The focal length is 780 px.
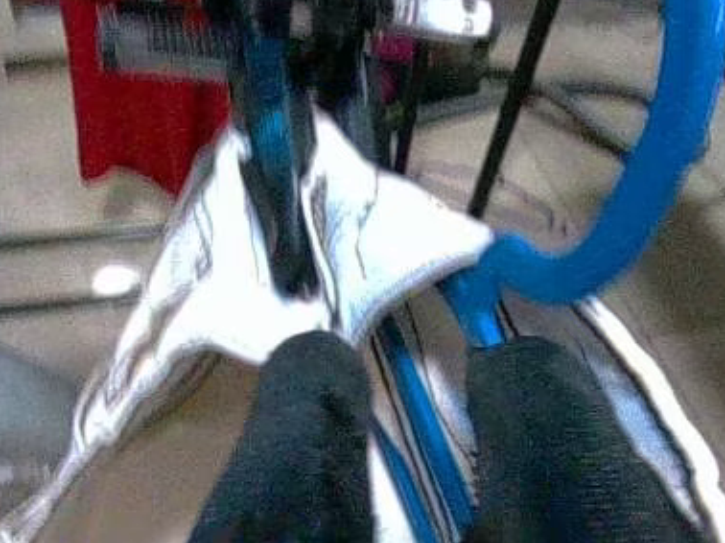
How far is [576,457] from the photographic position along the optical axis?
0.068m

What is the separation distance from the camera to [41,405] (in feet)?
1.567

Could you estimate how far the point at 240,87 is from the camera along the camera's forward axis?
0.705 ft

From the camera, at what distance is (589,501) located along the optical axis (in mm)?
63

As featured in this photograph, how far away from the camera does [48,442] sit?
479mm

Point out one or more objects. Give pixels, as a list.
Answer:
- blue bar (424, 446)
